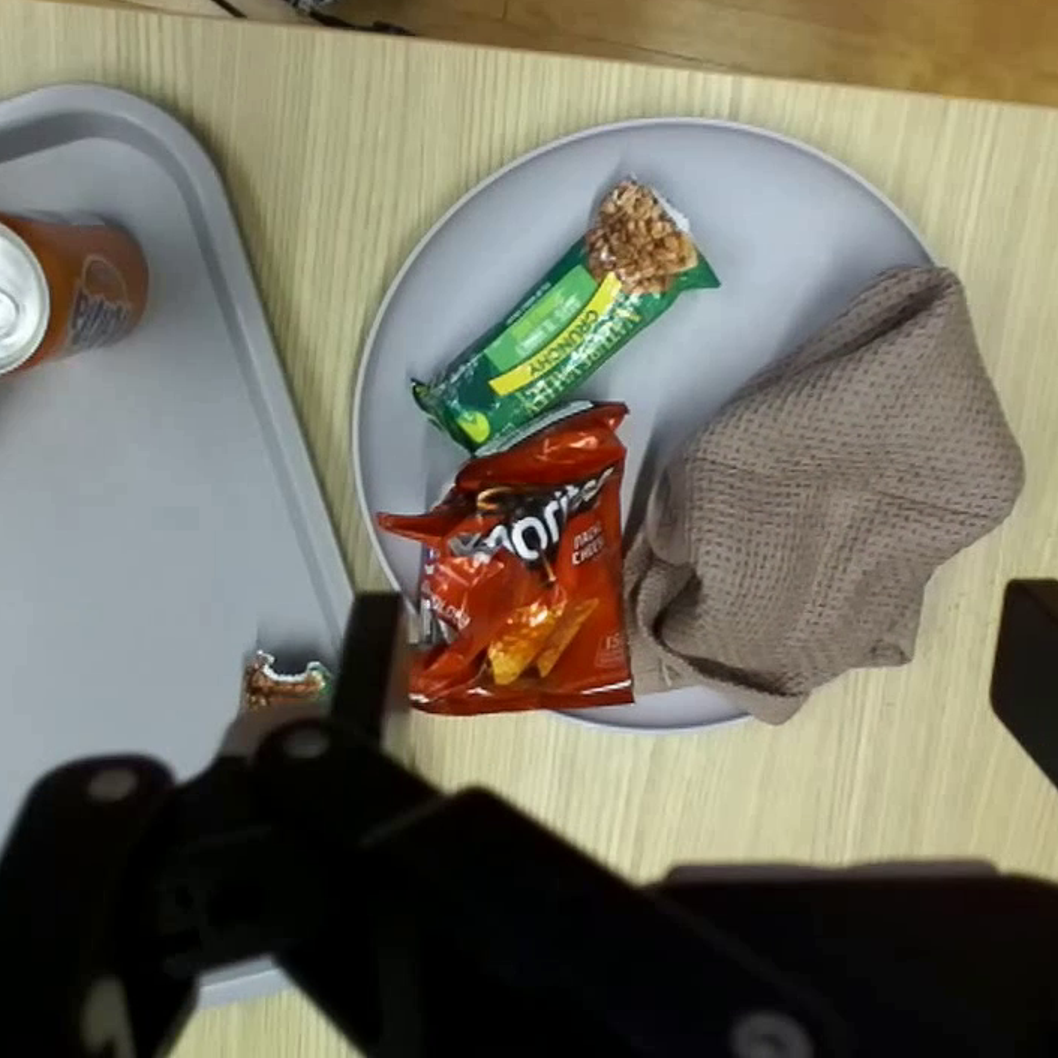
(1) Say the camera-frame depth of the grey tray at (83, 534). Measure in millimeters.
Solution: 486 millimeters.
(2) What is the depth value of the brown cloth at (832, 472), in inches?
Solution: 16.8 inches.
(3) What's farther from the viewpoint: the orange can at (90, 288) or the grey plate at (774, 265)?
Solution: The grey plate.
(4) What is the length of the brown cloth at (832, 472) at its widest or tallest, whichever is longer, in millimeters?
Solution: 196 millimeters.
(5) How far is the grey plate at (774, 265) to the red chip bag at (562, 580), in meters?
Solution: 0.160 meters.
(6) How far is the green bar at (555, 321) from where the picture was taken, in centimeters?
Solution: 43.9 centimeters.
